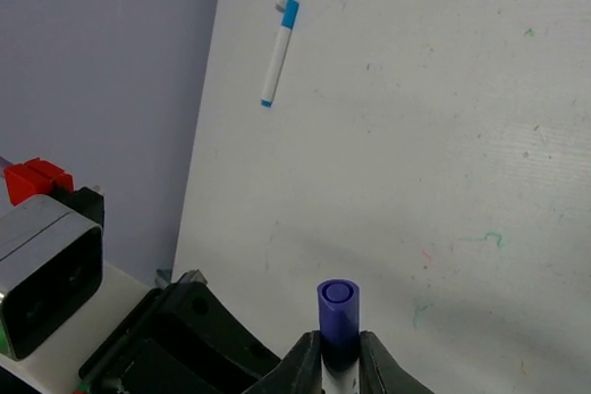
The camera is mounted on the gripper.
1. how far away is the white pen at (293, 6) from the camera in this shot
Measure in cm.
50.9 cm
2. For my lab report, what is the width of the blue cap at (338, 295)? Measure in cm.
1.1 cm
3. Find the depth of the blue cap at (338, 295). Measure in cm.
12.6 cm
